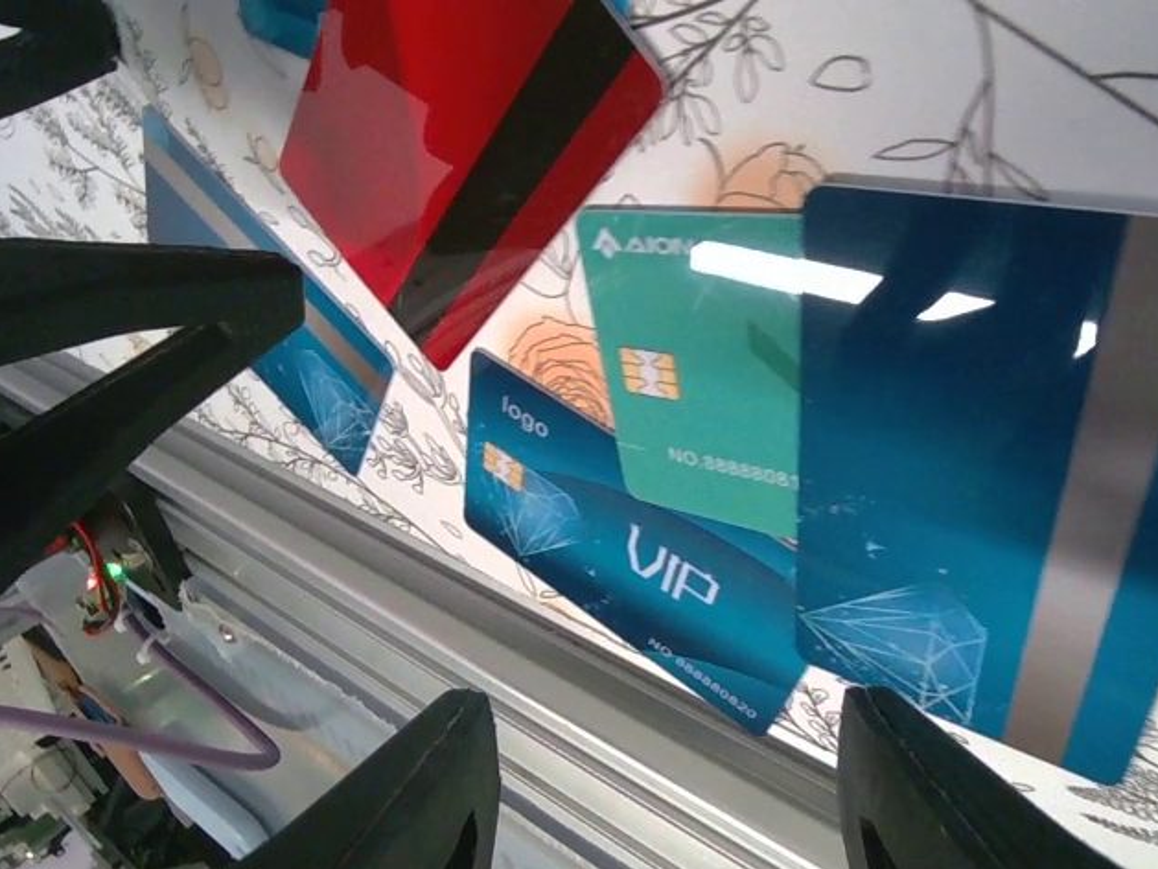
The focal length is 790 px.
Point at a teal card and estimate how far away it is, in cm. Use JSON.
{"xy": [694, 280], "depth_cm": 11.7}
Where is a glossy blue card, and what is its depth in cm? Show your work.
Position in the image: (678, 579)
Endpoints: (470, 426), (806, 666)
Apparent size = sqrt((806 - 470)**2 + (666 - 426)**2) = 413 px
Physical size ~ 8.5 cm
Depth = focal length * physical size / apparent size = 790 * 8.5 / 413 = 16.3 cm
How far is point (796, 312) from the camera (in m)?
0.109
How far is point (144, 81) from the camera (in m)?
0.175
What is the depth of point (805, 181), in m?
0.100
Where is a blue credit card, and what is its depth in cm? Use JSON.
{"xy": [324, 369], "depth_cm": 19.4}
